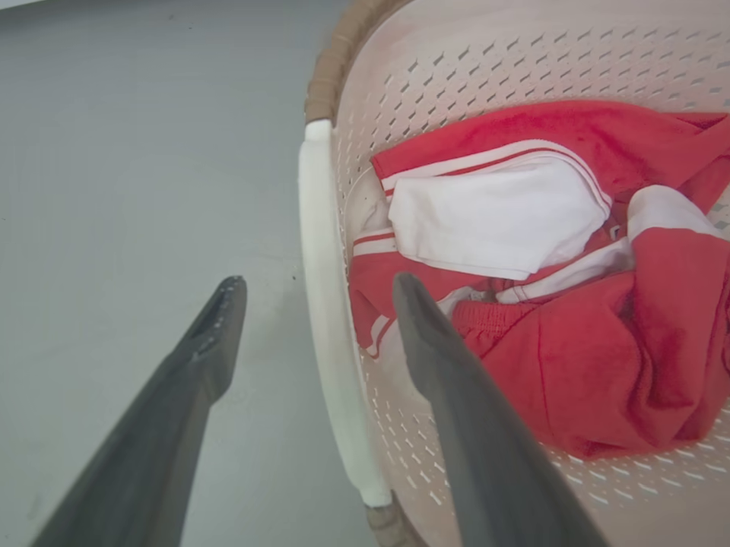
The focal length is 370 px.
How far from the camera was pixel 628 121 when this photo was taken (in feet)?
0.855

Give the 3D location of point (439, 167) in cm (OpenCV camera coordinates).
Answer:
(5.1, -7.2, 25.6)

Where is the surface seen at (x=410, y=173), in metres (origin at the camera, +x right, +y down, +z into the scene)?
(0.031, -0.070, 0.260)

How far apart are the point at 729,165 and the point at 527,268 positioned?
0.160 meters

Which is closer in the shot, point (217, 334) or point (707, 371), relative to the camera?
point (217, 334)

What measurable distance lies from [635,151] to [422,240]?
0.160 meters

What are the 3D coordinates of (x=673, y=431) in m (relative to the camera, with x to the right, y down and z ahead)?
(0.171, 0.088, 0.216)

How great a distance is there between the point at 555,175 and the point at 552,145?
0.022 meters

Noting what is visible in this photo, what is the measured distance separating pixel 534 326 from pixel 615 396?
0.057m

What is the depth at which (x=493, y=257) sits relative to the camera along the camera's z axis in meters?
0.261

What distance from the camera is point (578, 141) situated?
26.6cm

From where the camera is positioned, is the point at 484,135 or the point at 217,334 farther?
the point at 484,135

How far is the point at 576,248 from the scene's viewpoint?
273mm

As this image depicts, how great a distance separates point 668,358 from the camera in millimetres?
223

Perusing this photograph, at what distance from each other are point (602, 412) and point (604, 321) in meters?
0.053

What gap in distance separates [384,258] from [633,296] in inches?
6.21

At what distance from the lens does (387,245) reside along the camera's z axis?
0.270 metres

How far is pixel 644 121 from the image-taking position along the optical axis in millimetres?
259

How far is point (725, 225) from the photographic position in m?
0.280

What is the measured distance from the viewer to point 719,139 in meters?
0.255

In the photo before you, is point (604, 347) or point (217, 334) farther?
point (604, 347)
